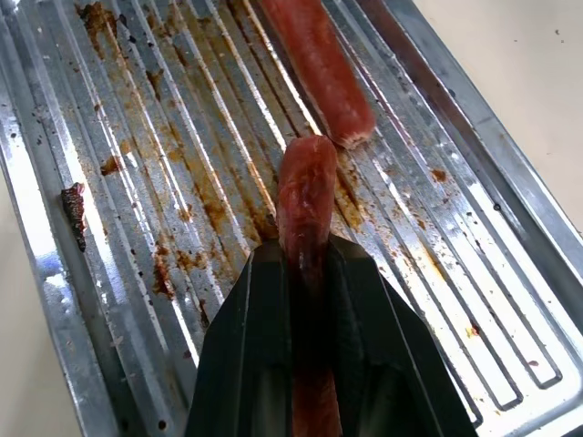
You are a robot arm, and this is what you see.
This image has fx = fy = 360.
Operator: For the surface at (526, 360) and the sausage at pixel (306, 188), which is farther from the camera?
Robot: For the surface at (526, 360) versus the sausage at pixel (306, 188), the deeper object is the surface at (526, 360).
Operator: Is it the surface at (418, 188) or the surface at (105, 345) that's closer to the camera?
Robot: Between the surface at (105, 345) and the surface at (418, 188), the nearer to the camera turns out to be the surface at (105, 345).
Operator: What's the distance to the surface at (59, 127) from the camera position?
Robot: Seen from the camera, the surface at (59, 127) lies at a depth of 12.4cm.
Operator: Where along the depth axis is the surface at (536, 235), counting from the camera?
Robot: The distance between the lens and the surface at (536, 235) is 11.8cm.
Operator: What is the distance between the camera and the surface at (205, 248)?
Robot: Seen from the camera, the surface at (205, 248) lies at a depth of 11.5cm.
